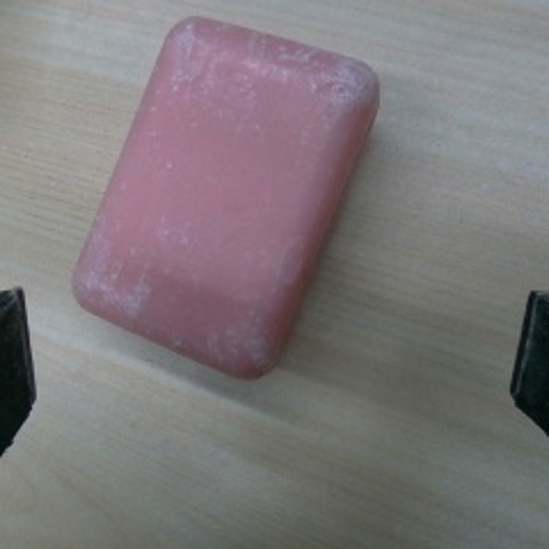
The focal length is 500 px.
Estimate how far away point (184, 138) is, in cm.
11.4
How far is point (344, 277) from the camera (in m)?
0.13
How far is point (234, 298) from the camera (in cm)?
10.9
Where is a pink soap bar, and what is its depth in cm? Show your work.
Pixel: (229, 195)
Edges: (164, 344), (285, 40)
Apparent size = sqrt((285 - 164)^2 + (344 - 40)^2) = 327 px
Real size: about 7.4 cm
Distance from the camera = focal length * real size / apparent size = 500 * 7.4 / 327 = 11.3 cm
